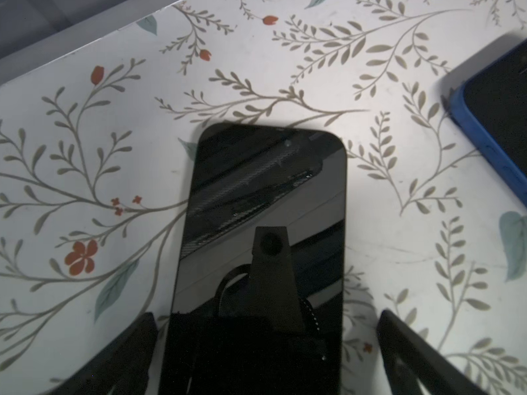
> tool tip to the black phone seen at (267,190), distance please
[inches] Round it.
2
